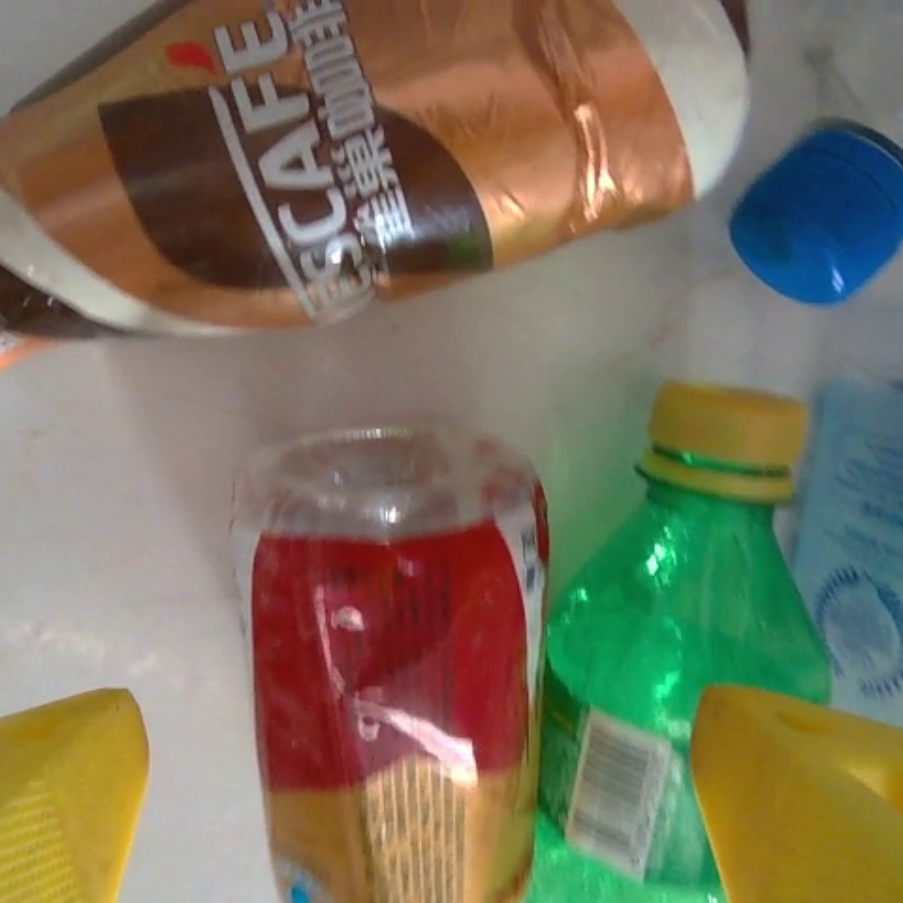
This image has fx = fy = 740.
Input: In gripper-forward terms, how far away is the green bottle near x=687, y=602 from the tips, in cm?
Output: 4.9 centimeters
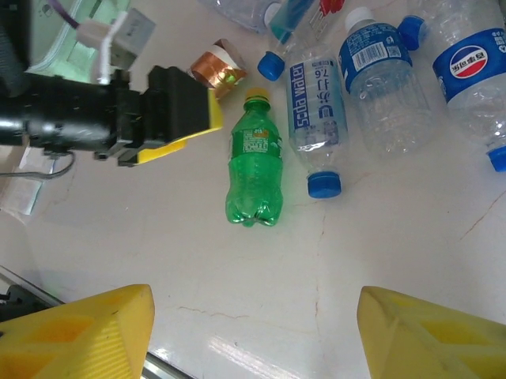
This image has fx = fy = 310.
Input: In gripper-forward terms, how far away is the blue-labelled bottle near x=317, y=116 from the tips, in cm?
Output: 23.6 centimeters
